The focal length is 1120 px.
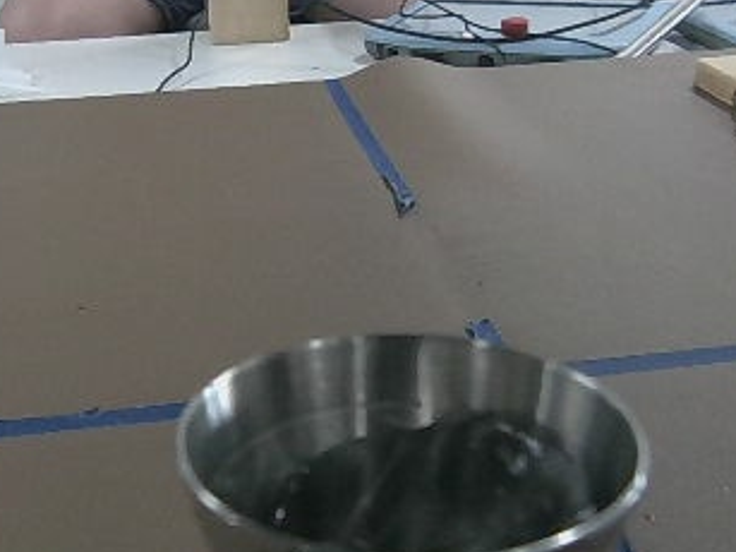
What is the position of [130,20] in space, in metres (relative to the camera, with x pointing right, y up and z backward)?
(-0.314, 0.338, -1.447)

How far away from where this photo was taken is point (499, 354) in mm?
216

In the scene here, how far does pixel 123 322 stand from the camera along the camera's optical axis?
417mm

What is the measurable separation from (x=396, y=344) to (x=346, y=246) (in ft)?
0.86

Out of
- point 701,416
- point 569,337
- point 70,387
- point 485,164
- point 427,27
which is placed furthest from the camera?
point 427,27

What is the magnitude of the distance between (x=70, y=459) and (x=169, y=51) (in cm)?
100.6

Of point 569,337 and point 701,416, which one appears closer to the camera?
point 701,416

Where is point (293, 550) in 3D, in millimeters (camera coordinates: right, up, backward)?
(-11, -39, -161)

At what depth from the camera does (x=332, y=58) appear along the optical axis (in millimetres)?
1232

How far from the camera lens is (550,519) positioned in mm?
197

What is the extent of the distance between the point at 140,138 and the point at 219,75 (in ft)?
1.86

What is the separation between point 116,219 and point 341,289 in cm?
13.3

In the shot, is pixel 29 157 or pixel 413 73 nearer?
pixel 29 157

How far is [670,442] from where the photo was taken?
0.34 meters

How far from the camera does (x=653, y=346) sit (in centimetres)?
39.1

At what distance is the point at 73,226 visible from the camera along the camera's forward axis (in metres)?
0.51

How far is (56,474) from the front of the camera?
0.33m

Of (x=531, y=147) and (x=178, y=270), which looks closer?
(x=178, y=270)

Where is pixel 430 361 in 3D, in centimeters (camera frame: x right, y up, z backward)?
(1.2, -1.6, -21.8)

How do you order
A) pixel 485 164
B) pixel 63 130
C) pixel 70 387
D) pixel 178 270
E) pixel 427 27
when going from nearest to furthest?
pixel 70 387 → pixel 178 270 → pixel 485 164 → pixel 63 130 → pixel 427 27

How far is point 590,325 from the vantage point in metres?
0.41

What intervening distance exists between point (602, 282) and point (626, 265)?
0.064ft

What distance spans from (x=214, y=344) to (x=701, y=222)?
0.734 feet
